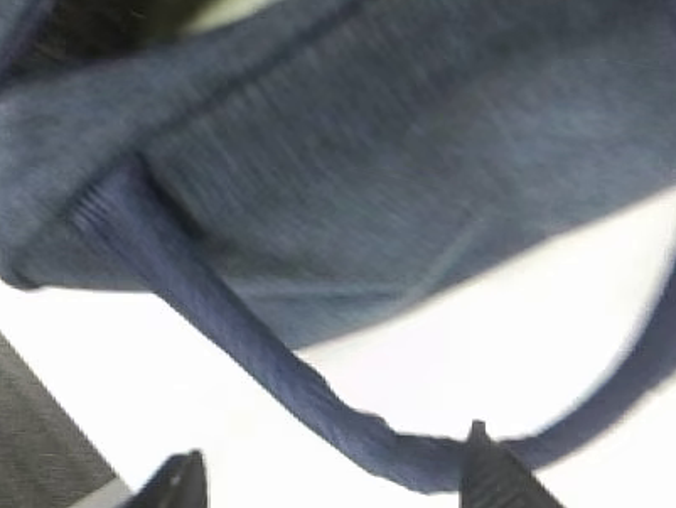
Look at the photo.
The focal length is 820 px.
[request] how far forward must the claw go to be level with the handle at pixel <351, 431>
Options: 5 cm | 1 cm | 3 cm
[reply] 5 cm
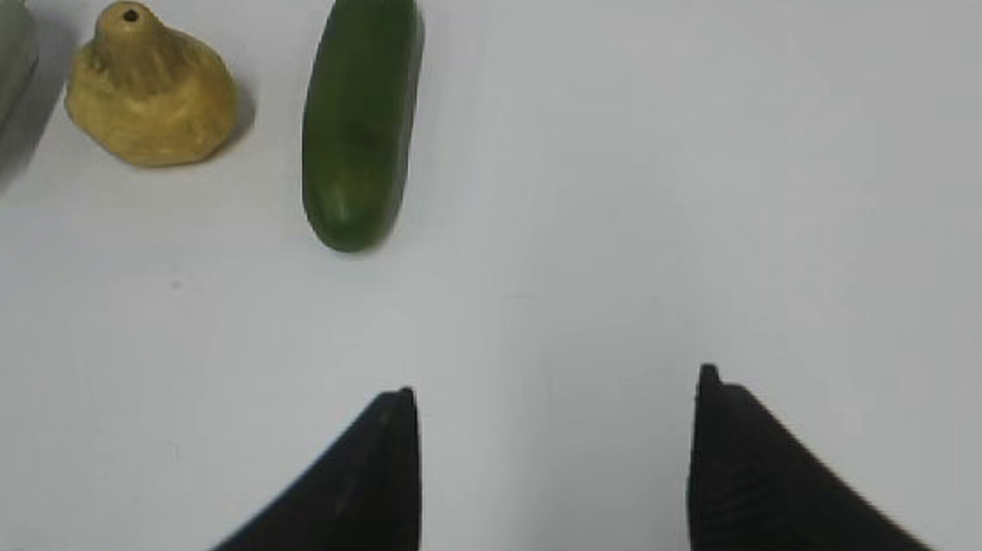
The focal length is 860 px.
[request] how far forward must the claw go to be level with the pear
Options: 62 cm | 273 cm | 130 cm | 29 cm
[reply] 29 cm
